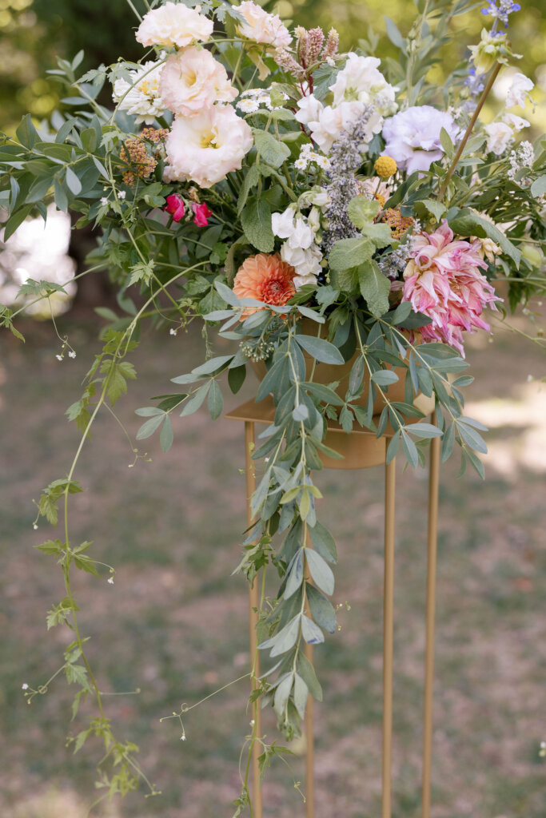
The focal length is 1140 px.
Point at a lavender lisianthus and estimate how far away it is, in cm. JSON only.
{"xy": [416, 136], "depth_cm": 112.5}
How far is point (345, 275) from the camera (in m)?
1.062
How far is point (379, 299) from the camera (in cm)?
105.1
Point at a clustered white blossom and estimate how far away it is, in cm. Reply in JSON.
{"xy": [348, 102], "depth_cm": 107.5}
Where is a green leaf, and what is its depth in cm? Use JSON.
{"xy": [482, 231], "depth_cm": 112.4}
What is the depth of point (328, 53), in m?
1.160
